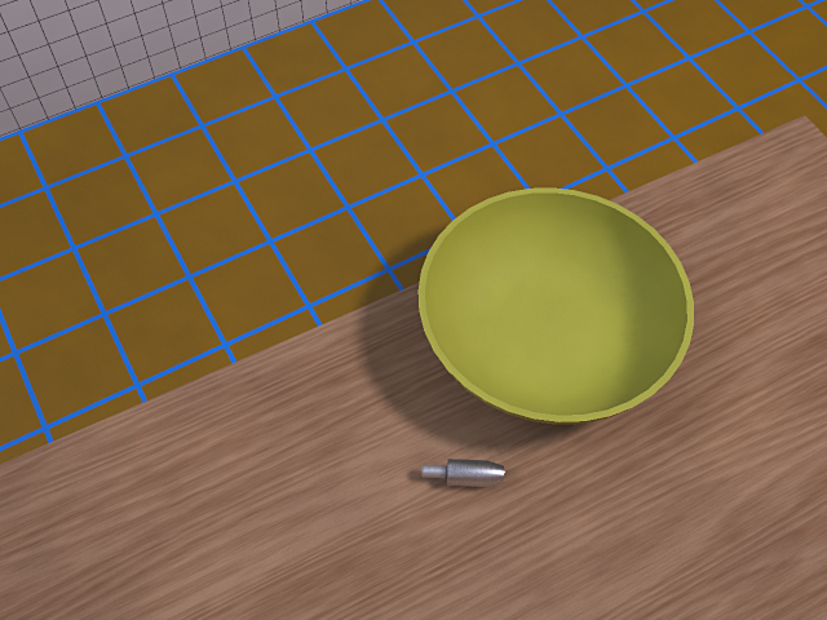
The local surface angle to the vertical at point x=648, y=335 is 47°.
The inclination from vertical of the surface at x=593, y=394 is 55°.
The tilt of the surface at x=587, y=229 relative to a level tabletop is 55°.
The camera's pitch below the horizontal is 59°.
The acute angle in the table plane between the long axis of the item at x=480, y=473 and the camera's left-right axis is 2°.
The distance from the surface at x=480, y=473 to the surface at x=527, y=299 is 9 centimeters.
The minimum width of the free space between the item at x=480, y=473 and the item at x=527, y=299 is 2 centimeters.
